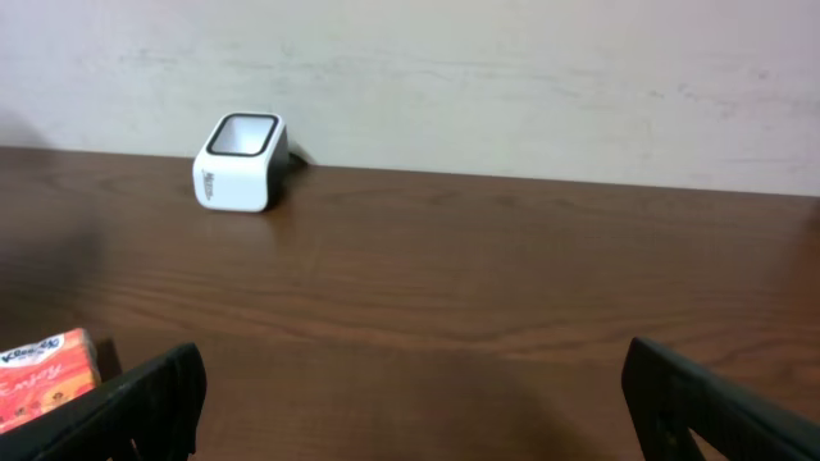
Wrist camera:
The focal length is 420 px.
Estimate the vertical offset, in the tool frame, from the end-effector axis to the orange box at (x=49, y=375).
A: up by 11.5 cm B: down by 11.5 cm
B
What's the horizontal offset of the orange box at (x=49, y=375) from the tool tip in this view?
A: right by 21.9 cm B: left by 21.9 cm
B
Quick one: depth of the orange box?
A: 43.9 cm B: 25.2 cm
B
